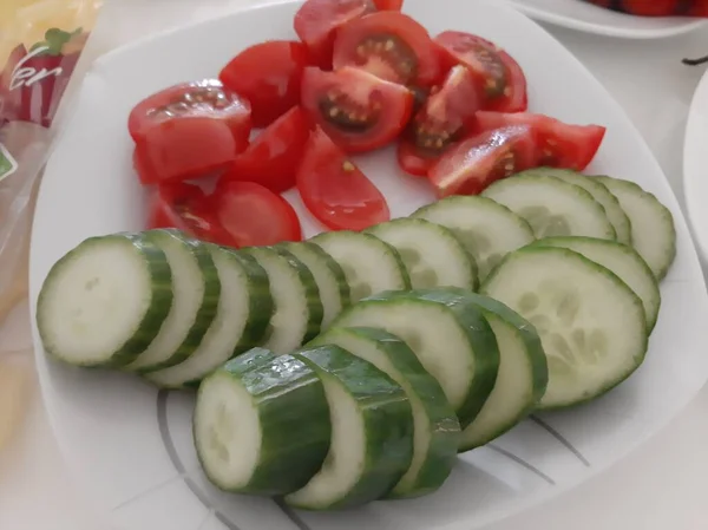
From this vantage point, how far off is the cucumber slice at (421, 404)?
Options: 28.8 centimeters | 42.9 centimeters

28.8 centimeters

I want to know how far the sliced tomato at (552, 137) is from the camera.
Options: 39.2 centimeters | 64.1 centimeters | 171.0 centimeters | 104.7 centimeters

39.2 centimeters

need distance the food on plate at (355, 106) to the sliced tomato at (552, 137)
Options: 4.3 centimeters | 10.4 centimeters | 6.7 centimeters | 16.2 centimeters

6.7 centimeters

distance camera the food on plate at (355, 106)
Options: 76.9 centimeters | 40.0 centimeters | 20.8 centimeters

40.0 centimeters

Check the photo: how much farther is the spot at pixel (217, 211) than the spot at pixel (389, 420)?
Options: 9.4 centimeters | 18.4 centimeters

9.4 centimeters

